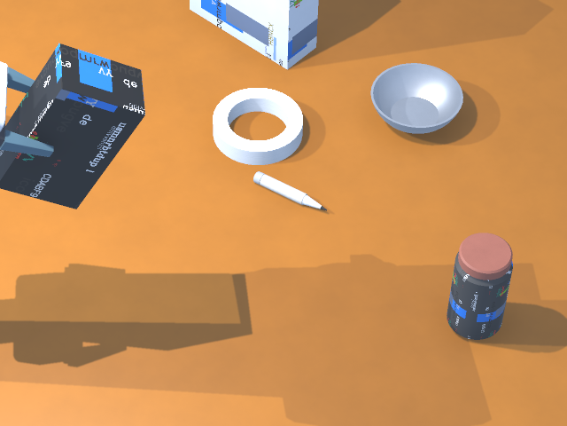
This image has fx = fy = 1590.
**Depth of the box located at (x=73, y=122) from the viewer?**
That's 1.58m.

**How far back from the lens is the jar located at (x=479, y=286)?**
Roughly 1.72m.

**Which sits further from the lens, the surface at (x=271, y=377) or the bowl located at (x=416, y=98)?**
The bowl located at (x=416, y=98), I'd say.

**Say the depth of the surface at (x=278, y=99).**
That's 2.02m.

